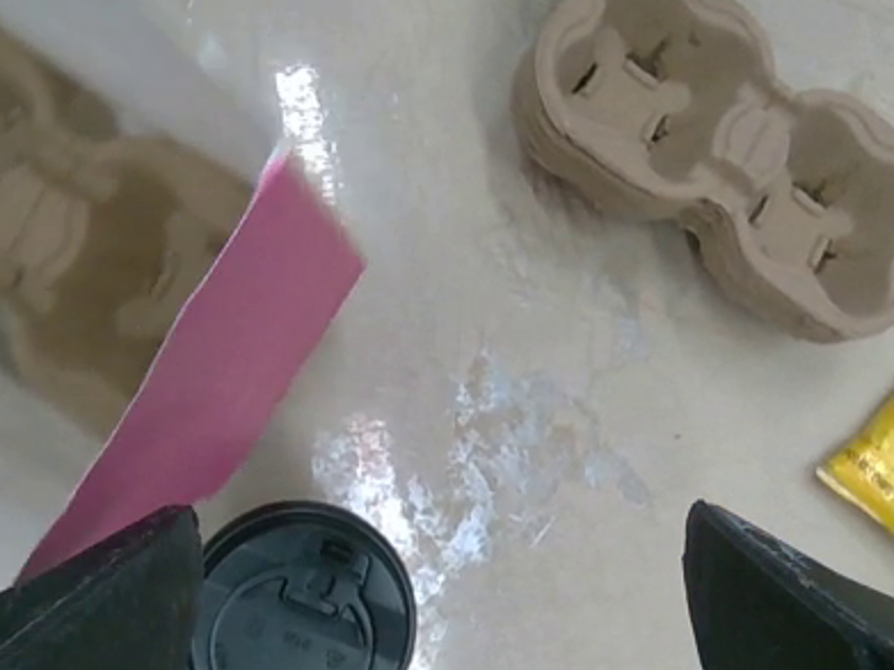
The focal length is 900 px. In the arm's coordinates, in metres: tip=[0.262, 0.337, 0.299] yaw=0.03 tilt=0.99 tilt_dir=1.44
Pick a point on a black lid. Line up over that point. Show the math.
Black lid: at (307, 613)
Where the gripper would land: (325, 511)
Error right in the image ≈ -0.006 m
Error up in the image ≈ -0.037 m
Image right, in the arm's axes = (cos(yaw), sin(yaw)) = (cos(0.03), sin(0.03)) = (1.000, 0.030)
Image up, in the arm's axes = (-sin(yaw), cos(yaw)) = (-0.030, 1.000)
Move = error right * image right + error up * image up = -0.006 * (1.000, 0.030) + (-0.037) * (-0.030, 1.000) = (-0.005, -0.037) m
Target = tip + move = (0.262, 0.337) + (-0.005, -0.037) = (0.257, 0.300) m
Length of the move = sqrt((-0.005)^2 + (-0.037)^2) = 0.037 m
Lined up already (within 0.02 m)? 0.037 >= 0.02, so no
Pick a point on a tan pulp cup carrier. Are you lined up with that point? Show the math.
Tan pulp cup carrier: at (652, 104)
Where the gripper would land: (325, 511)
Error right in the image ≈ 0.162 m
Error up in the image ≈ 0.198 m
Image right, in the arm's axes = (cos(yaw), sin(yaw)) = (cos(0.03), sin(0.03)) = (1.000, 0.030)
Image up, in the arm's axes = (-sin(yaw), cos(yaw)) = (-0.030, 1.000)
Move = error right * image right + error up * image up = 0.162 * (1.000, 0.030) + 0.198 * (-0.030, 1.000) = (0.156, 0.203) m
Target = tip + move = (0.262, 0.337) + (0.156, 0.203) = (0.418, 0.540) m
Length of the move = sqrt(0.156^2 + 0.203^2) = 0.256 m
Lined up (within 0.02 m)? 0.256 >= 0.02, so no
